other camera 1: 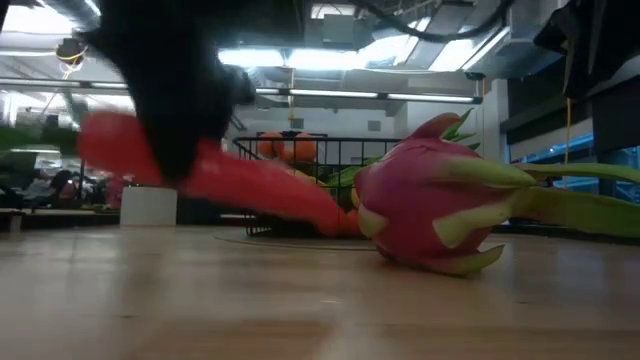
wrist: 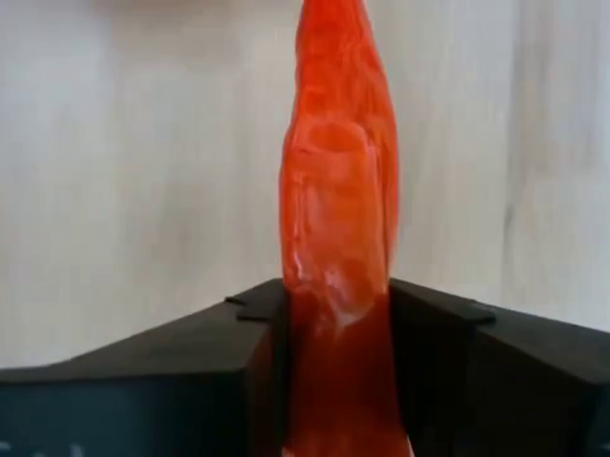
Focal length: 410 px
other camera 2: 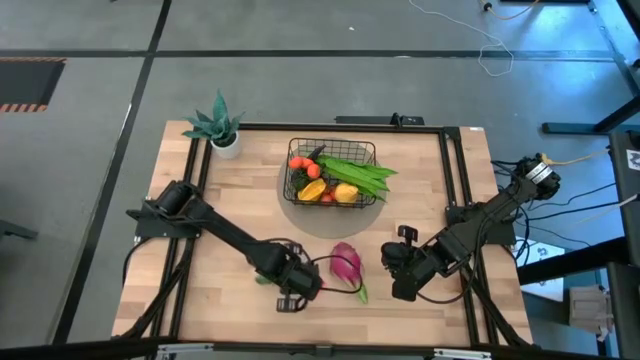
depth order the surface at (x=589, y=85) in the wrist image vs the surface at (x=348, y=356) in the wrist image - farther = surface at (x=589, y=85) in the wrist image
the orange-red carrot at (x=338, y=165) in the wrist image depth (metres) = 0.090
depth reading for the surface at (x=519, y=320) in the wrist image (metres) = 0.066
